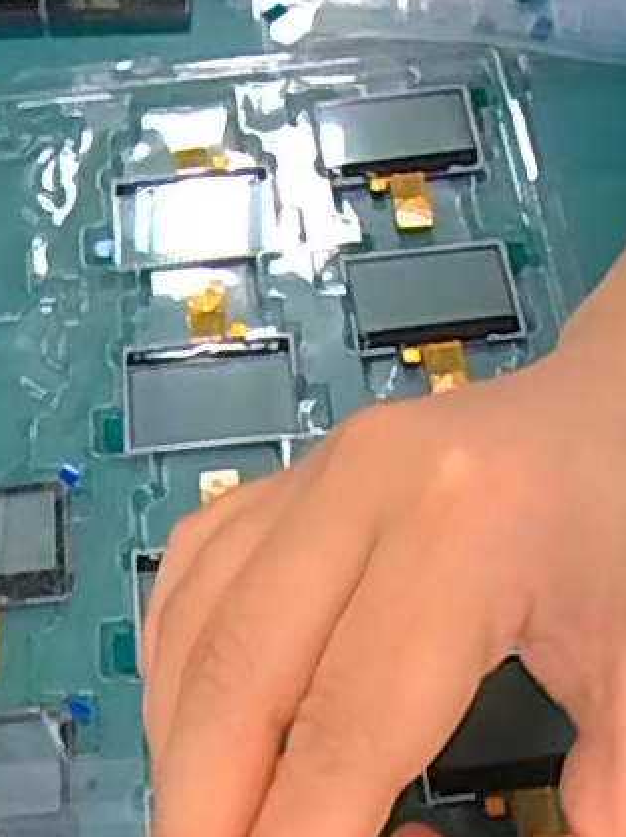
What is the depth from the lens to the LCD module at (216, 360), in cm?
31.0
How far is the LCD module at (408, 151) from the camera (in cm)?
33.9
